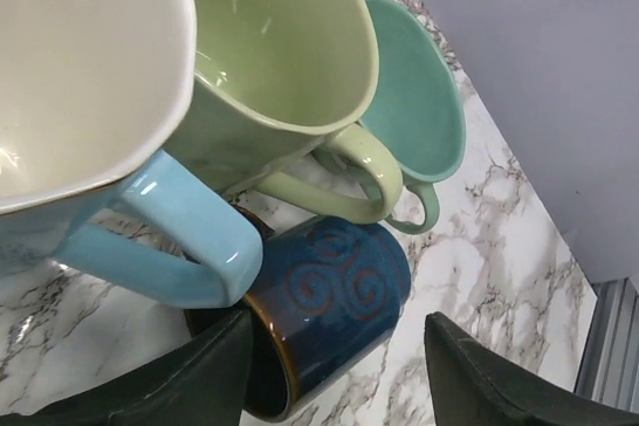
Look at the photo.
[request] If the mug @ (288, 57) slid into the handle @ (163, 194), which way would the handle @ (163, 194) get knocked from the camera's view, left or right?
[reply] left
[request] If the camera's far clipping plane were pulled steadily inward, which of the mug @ (288, 57) or the handle @ (163, 194) would get clipped first?
[reply] the mug
[request] If the mug @ (288, 57) should be pushed away from the handle @ (163, 194), do the fingers go on its right or left side in the camera image?
[reply] left
